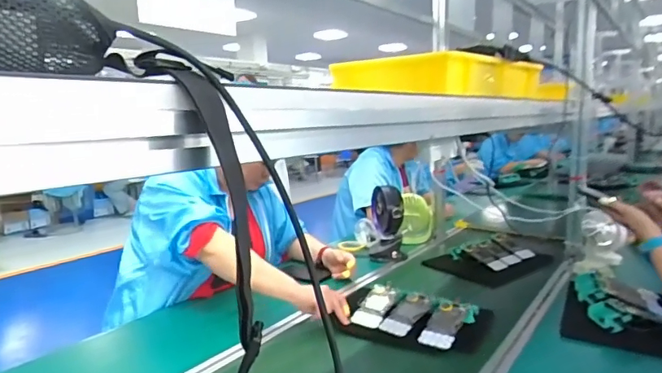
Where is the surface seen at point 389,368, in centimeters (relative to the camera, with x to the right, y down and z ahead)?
(12.3, 37.8, 100.7)

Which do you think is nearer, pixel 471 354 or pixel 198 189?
pixel 471 354

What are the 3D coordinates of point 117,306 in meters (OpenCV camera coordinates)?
(-0.599, 0.337, 1.360)

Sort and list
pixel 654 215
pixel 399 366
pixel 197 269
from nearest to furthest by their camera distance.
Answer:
pixel 399 366, pixel 197 269, pixel 654 215

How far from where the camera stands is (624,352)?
43.91 inches

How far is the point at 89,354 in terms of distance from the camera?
1220 mm

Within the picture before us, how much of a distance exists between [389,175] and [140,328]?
4.478ft

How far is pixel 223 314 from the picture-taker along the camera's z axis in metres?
1.32

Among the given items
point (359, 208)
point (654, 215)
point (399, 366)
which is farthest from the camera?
point (359, 208)

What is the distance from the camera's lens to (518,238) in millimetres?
2031

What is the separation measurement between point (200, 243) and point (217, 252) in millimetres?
47

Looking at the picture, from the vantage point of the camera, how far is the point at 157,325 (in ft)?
4.21

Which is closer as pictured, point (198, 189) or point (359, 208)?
point (198, 189)

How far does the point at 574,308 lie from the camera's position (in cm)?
124.7

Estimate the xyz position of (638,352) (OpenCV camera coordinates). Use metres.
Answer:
(0.708, 0.382, 1.117)

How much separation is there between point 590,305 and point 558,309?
0.269ft

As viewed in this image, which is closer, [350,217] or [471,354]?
[471,354]

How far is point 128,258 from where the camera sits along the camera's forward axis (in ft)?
4.46

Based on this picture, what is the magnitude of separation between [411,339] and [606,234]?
92.9 centimetres

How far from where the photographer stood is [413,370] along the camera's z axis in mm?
1023

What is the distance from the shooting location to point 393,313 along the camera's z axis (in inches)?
44.98

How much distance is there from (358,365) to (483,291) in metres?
0.70

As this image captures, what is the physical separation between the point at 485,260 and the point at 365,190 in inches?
32.37
